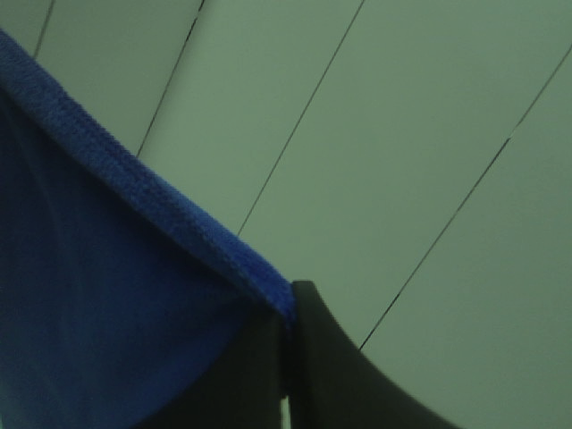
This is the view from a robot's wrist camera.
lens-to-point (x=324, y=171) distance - 659 millimetres
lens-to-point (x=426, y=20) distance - 559 millimetres
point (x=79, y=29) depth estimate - 676 millimetres
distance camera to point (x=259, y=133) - 673 millimetres
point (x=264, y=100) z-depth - 653 millimetres
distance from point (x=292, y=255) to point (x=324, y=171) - 153 millimetres
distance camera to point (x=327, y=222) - 685 millimetres
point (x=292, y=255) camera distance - 719 millimetres
